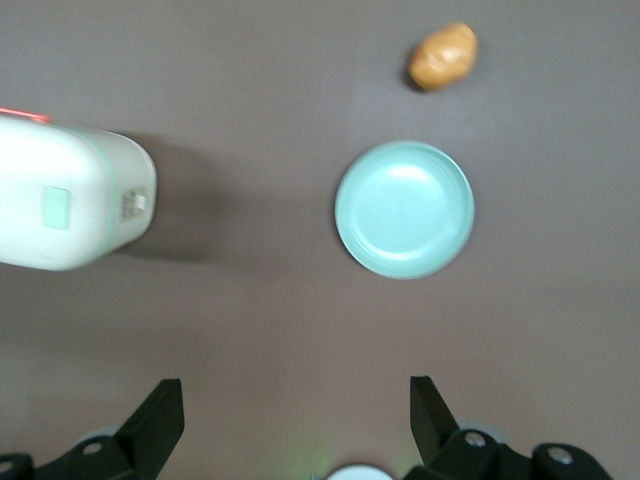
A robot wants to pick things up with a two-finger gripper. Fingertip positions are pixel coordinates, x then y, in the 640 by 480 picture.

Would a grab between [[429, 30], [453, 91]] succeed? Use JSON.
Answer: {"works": true}

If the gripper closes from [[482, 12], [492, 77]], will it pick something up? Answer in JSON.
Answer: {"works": false, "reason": "misses"}

